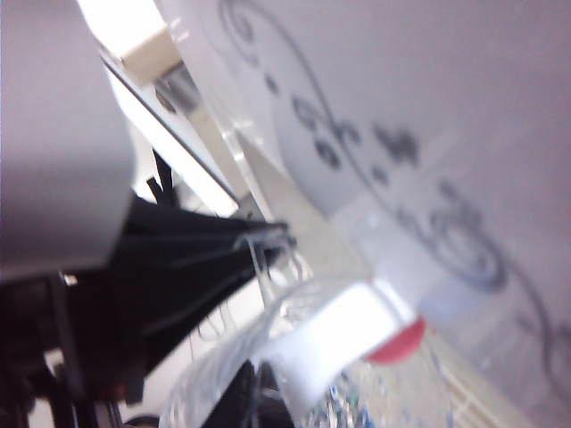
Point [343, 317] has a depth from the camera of 0.093 m.
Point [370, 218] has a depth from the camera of 0.072 m.
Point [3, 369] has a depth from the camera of 0.103 m.
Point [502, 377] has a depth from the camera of 0.070 m.
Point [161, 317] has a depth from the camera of 0.123 m.
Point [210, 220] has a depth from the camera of 0.154 m.
